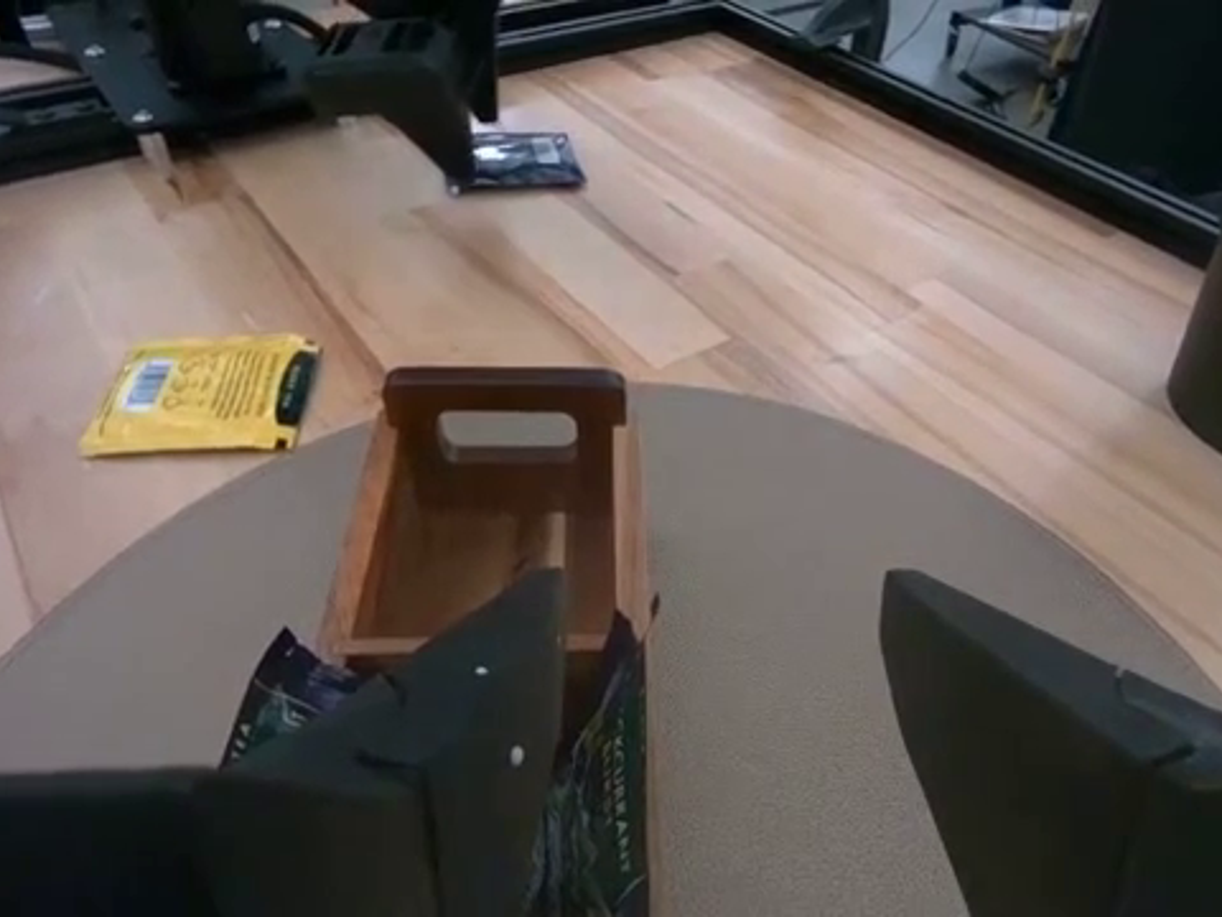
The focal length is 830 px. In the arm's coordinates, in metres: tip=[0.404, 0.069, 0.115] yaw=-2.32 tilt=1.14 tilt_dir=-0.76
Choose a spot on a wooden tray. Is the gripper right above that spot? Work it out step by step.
Wooden tray: pixel (484, 533)
Going straight down, the gripper lands at: (682, 914)
Gap right in the picture ≈ -0.062 m
Gap up in the picture ≈ 0.109 m
Picture right, in the arm's axes = (cos(yaw), sin(yaw)) = (cos(-2.32), sin(-2.32)) = (-0.681, -0.732)
Picture up, in the arm's axes = (-sin(yaw), cos(yaw)) = (0.732, -0.681)
Move = gap right * picture right + gap up * picture up = -0.062 * (-0.681, -0.732) + 0.109 * (0.732, -0.681) = (0.122, -0.029) m
Target = tip + move = (0.404, 0.069) + (0.122, -0.029) = (0.526, 0.040) m
Distance to move = sqrt(0.122^2 + (-0.029)^2) = 0.125 m
Lined up (within 0.02 m)? 0.125 >= 0.02, so no
